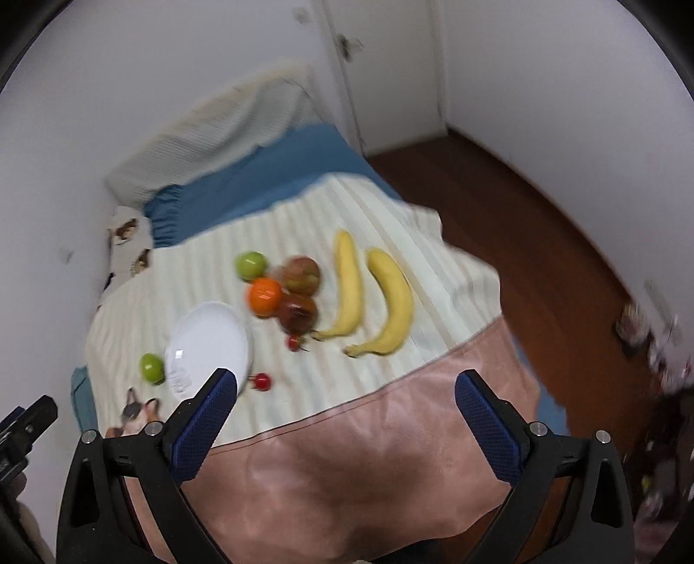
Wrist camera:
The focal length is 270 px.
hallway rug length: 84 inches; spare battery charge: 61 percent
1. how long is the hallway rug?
84 inches
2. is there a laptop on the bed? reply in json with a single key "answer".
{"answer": "no"}
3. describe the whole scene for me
a bed in a small room is covered with a striped, pale sheet and a pinkish-brown cover, with a white plate and several fruits laid out on top. there are two bananas, some round fruits in green, orange and dark red, and a couple of small red ones. behind the bed there's a white door, with a dark reddish-brown floor to the right and the gripper's fingers in the foreground.
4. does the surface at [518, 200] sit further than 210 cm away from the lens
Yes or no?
no
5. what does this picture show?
a gripper's view of a bed with assorted fruit and a white plate laid out on a striped sheet.
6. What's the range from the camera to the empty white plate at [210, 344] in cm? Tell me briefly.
Somewhere near 40.2 cm.
